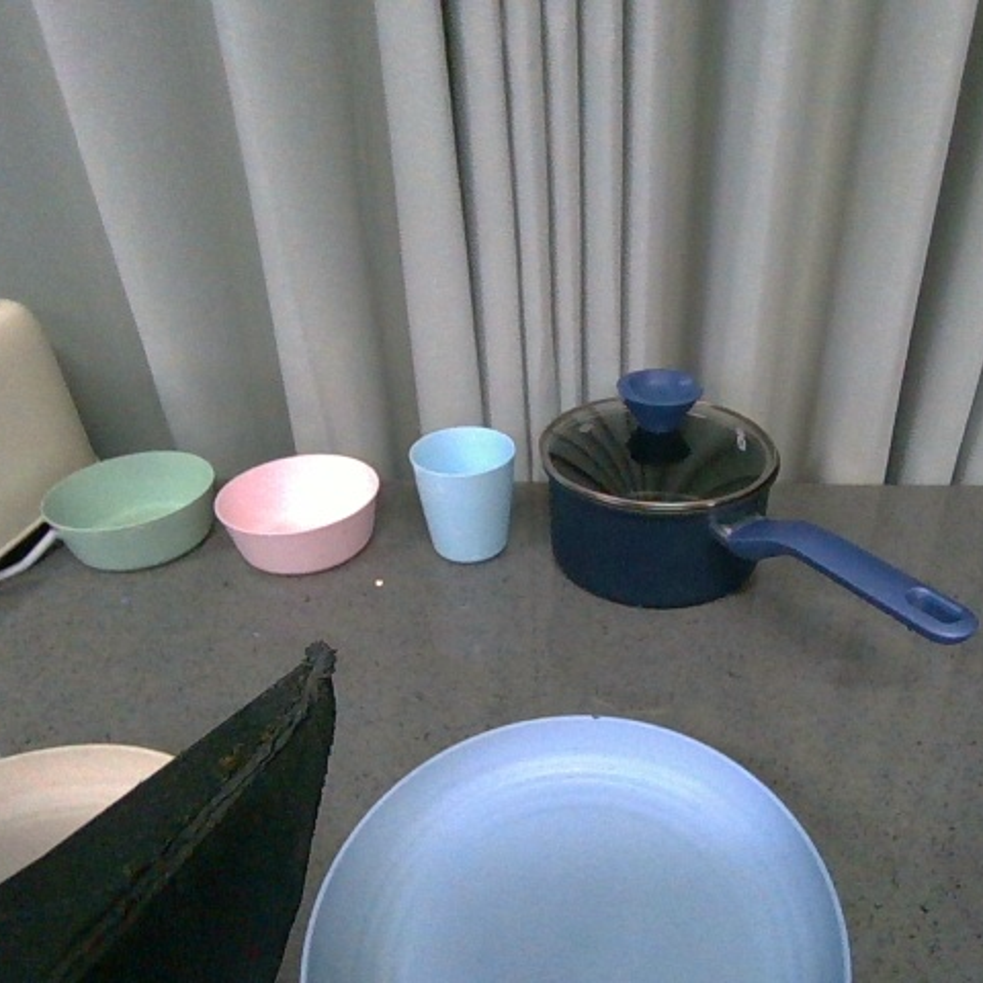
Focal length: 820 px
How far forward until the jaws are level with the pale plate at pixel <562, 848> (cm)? Roughly 18.2 centimeters.
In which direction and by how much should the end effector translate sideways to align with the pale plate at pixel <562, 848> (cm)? 2.5 centimeters left.
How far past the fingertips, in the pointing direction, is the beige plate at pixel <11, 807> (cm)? Roughly 19.1 centimeters.
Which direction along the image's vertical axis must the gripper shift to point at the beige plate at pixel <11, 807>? Down.
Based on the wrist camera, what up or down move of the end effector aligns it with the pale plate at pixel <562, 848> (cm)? 27.5 centimeters down.
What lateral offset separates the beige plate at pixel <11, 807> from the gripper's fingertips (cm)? 29.6 centimeters left.
